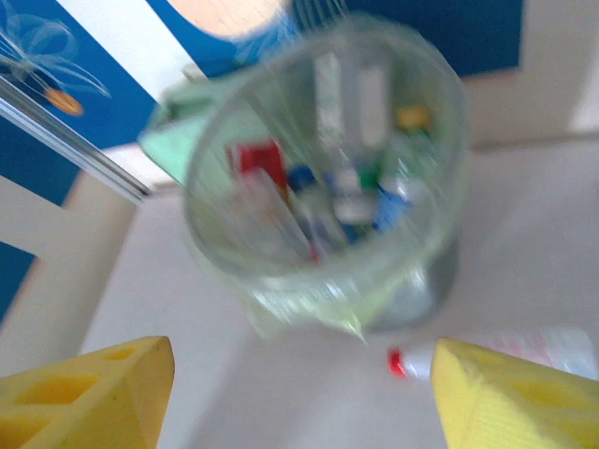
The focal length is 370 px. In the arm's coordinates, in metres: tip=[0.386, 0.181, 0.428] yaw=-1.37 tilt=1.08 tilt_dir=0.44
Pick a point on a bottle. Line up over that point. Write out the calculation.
Bottle: pixel (560, 348)
Going straight down, the gripper lands at: (448, 432)
Error right in the picture ≈ 0.122 m
Error up in the picture ≈ 0.067 m
Picture right, in the arm's axes = (cos(yaw), sin(yaw)) = (cos(-1.37), sin(-1.37)) = (0.199, -0.980)
Picture up, in the arm's axes = (-sin(yaw), cos(yaw)) = (0.980, 0.199)
Move = error right × picture right + error up × picture up = 0.122 × (0.199, -0.980) + 0.067 × (0.980, 0.199) = (0.090, -0.106) m
New position = tip + move = (0.386, 0.181) + (0.090, -0.106) = (0.476, 0.075) m
Length of the move = √(0.090² + (-0.106)²) = 0.139 m
Lined up to begin with (within 0.02 m)? 0.139 ≥ 0.02, so no
